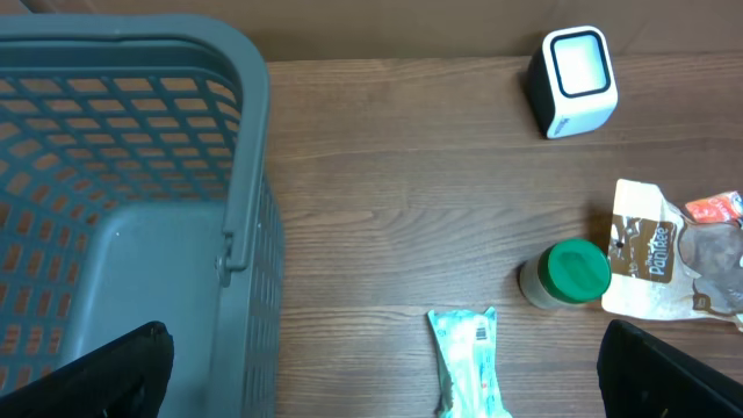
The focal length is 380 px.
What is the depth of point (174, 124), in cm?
37.3
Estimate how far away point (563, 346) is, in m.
0.441
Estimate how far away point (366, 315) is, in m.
0.454
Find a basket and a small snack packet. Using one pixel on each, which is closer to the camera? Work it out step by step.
Basket: at (143, 232), depth ≈ 48.1 cm
Small snack packet: at (462, 326), depth ≈ 42.7 cm
Compare the depths: 42.7 < 48.1
Closer to the camera: small snack packet
